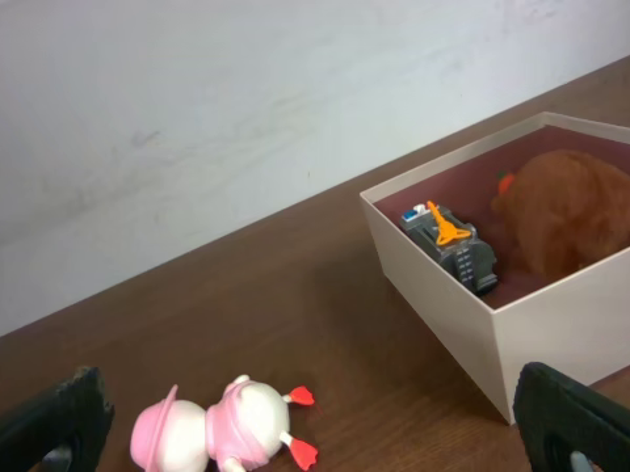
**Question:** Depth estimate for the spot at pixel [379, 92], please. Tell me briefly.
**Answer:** Roughly 24.2 inches from the viewpoint.

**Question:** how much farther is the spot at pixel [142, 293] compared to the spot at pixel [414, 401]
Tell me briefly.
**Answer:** It's 11.0 inches deeper.

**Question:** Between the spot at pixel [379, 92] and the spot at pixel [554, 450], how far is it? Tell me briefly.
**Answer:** roughly 23.3 inches

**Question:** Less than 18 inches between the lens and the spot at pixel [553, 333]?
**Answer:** Yes.

